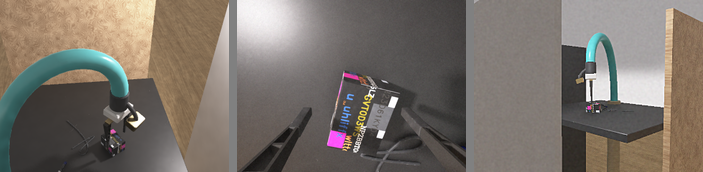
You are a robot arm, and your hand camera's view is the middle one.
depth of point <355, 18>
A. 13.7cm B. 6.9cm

A

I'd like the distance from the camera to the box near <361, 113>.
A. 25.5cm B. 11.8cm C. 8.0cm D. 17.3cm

B

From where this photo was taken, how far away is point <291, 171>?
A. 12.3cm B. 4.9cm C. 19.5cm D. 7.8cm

C

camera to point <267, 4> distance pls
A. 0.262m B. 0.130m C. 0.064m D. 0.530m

B

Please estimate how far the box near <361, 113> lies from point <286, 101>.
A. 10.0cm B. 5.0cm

A

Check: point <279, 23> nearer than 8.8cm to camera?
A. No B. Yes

A

